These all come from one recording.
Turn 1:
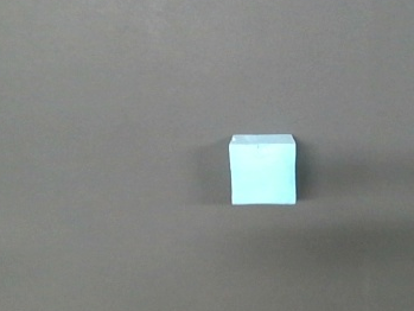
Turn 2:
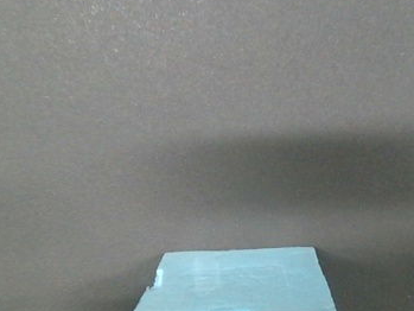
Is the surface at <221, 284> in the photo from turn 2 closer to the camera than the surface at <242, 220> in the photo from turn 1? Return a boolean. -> True
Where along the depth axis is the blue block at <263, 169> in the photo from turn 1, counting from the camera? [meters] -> 0.425 m.
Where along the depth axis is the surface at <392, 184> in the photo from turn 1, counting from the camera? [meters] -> 0.473 m.
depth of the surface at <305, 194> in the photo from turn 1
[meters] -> 0.487 m.
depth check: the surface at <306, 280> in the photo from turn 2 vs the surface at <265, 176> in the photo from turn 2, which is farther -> The surface at <265, 176> in the photo from turn 2.
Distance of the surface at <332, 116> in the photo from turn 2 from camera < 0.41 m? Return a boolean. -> True
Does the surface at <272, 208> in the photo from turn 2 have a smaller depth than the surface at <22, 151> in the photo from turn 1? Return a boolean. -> True
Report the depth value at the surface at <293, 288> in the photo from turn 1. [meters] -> 0.510 m.
